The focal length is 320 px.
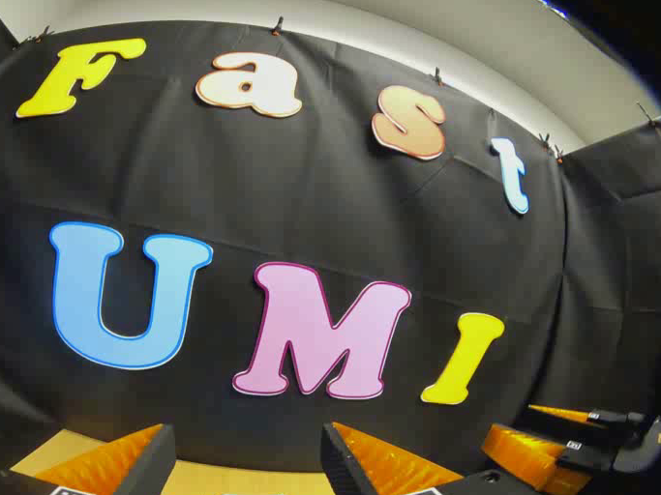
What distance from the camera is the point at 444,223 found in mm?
697

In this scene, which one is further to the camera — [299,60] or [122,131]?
[299,60]

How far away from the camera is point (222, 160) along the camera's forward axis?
576 millimetres

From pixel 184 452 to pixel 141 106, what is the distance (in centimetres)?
95.1

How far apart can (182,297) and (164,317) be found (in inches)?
2.28

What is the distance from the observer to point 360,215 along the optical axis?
2.119 ft

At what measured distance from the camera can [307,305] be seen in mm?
602

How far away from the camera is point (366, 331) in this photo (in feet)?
2.11

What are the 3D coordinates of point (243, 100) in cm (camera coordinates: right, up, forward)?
(-16.7, 37.7, 60.2)

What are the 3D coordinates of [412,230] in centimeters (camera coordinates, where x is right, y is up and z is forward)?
(18.3, 4.6, 67.7)

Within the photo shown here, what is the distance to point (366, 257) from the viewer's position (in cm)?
64.4

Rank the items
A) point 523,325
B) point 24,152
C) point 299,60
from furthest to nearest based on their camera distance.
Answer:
point 523,325
point 299,60
point 24,152

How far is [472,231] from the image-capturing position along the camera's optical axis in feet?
2.35

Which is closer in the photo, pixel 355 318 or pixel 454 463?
pixel 355 318

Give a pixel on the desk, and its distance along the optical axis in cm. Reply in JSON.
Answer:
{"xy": [204, 479], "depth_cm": 51.7}

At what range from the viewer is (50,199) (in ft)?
1.48

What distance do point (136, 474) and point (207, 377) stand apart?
539 millimetres

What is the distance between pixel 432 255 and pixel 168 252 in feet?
1.81
